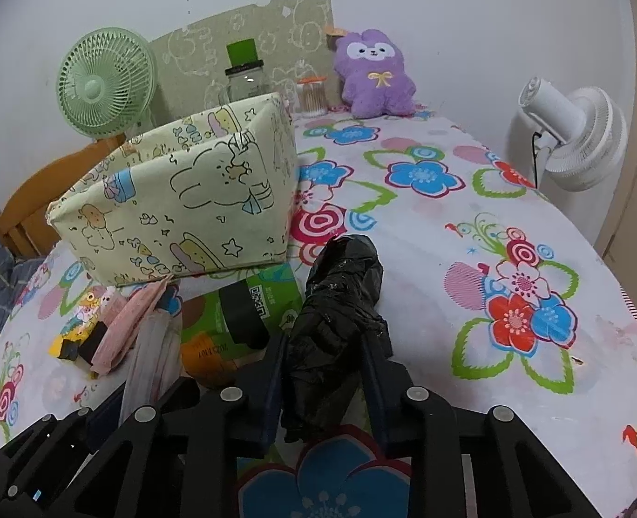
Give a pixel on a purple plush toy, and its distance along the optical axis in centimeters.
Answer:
(376, 74), 42.2 centimeters

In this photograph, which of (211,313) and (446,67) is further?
(446,67)

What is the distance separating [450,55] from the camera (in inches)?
19.08

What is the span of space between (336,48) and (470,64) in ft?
1.05

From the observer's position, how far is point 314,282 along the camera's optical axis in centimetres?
13.4

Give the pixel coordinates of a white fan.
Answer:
[577,134]

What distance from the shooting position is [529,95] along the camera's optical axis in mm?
419

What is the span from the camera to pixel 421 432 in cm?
6.1

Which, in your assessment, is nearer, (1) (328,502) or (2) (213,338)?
(1) (328,502)

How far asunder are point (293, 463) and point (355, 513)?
1.41 inches

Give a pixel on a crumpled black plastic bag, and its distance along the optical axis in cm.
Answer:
(339, 293), 11.7 cm

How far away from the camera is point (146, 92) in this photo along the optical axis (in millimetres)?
364

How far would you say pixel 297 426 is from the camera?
0.10 metres

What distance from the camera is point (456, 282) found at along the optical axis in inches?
6.43

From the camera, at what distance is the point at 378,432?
0.226 ft

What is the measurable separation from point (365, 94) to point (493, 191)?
31.1 centimetres

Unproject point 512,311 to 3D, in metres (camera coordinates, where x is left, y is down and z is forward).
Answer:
(-0.114, 0.030, 0.138)

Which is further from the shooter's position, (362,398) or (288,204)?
(288,204)

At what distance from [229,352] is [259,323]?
0.02m

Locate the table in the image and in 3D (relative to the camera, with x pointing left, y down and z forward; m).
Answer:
(488, 237), at (-0.127, -0.017, 0.188)

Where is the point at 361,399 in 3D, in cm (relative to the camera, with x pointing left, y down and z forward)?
(-2.0, 6.5, 12.2)
